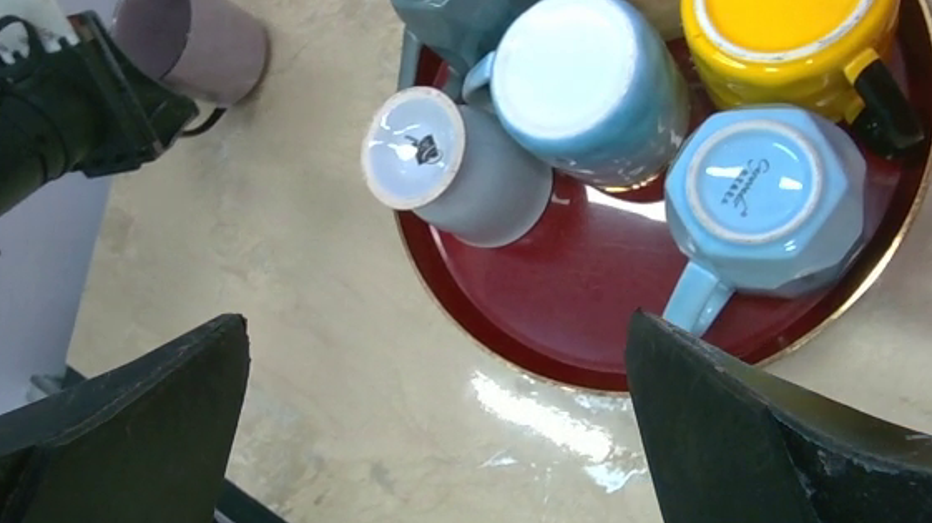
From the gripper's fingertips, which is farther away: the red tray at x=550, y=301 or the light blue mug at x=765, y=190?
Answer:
the red tray
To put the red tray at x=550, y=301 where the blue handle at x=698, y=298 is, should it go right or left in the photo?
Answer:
right
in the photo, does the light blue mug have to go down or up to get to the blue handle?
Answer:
down
